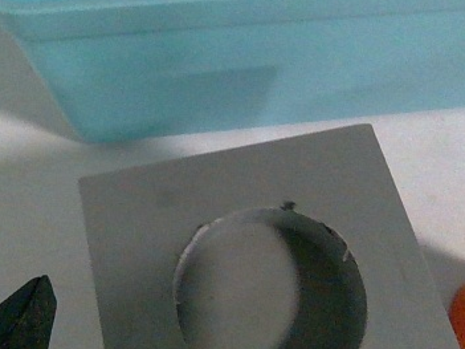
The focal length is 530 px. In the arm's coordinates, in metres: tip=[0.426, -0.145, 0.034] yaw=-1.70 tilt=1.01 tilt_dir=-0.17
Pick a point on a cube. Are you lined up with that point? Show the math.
Cube: at (272, 303)
Going straight down, the gripper lands at: (230, 327)
Gap right in the image ≈ 0.012 m
Gap up in the image ≈ 0.008 m
Image right, in the arm's axes = (cos(yaw), sin(yaw)) = (cos(-1.70), sin(-1.70)) = (-0.129, -0.992)
Image up, in the arm's axes = (-sin(yaw), cos(yaw)) = (0.992, -0.129)
Move = gap right × image right + gap up × image up = 0.012 × (-0.129, -0.992) + 0.008 × (0.992, -0.129) = (0.006, -0.013) m
Goal = tip + move = (0.426, -0.145) + (0.006, -0.013) = (0.432, -0.158) m
Distance to move = √(0.006² + (-0.013)²) = 0.014 m
Lined up (within 0.02 m)? 0.014 < 0.02, so yes
